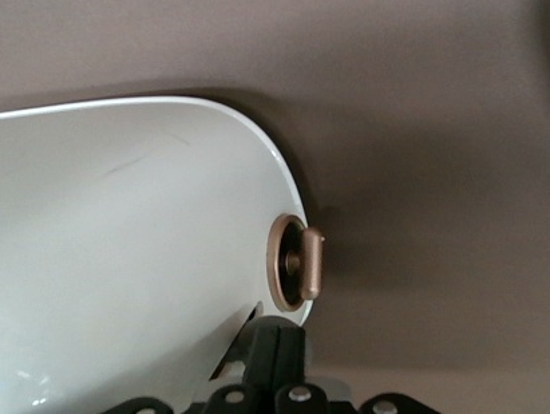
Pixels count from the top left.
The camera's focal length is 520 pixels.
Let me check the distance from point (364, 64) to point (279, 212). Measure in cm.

7.0 cm

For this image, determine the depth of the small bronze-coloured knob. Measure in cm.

21.2 cm

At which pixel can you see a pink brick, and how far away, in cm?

I can't tell, because I don't see any pink brick.

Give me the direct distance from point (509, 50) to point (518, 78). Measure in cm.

1.2 cm

